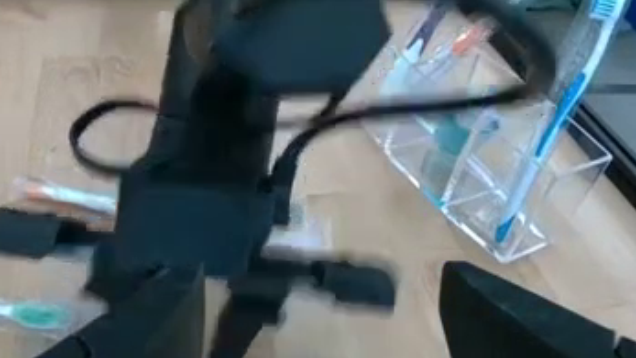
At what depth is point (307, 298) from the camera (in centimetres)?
34.9

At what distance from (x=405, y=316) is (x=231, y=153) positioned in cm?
17.8

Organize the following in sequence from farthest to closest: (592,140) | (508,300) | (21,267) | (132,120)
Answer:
(592,140)
(132,120)
(21,267)
(508,300)

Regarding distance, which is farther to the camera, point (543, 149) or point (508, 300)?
point (543, 149)

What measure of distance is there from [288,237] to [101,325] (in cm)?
30.7

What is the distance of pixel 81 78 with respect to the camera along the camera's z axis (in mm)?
469

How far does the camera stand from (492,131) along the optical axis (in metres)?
0.410

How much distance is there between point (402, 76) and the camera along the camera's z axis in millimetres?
471

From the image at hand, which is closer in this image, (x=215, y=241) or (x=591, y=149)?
(x=215, y=241)

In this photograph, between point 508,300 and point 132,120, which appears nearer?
point 508,300

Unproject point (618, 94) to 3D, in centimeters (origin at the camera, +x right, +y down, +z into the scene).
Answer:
(117.5, -33.1, 244.2)

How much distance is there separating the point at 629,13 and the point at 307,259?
10.453 ft

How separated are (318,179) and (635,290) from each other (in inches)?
8.71

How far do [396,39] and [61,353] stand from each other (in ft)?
1.914

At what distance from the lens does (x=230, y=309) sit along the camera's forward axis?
0.253 meters

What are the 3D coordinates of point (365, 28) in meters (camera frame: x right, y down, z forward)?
(0.014, -0.047, 0.189)

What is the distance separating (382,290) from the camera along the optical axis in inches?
10.07

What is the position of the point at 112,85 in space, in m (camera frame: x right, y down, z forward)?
(-0.168, -0.076, 0.470)

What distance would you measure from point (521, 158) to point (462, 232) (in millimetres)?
62

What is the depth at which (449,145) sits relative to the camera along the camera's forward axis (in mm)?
454

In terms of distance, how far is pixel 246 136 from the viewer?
0.235m

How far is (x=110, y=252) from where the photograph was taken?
0.244 m

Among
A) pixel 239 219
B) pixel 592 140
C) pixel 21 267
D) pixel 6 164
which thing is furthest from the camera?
pixel 592 140
